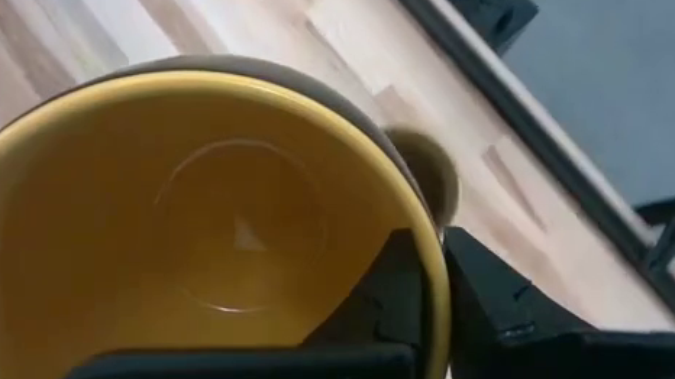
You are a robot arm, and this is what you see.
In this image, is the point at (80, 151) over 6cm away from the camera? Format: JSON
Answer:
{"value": true}
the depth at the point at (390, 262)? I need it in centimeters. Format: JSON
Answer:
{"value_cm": 8}
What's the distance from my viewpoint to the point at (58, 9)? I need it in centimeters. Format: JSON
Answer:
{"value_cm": 49}
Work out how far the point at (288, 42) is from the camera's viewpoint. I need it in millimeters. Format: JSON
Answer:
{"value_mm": 499}
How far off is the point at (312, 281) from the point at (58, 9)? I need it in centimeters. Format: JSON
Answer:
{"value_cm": 48}
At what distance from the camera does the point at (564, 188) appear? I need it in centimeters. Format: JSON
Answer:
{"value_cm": 48}
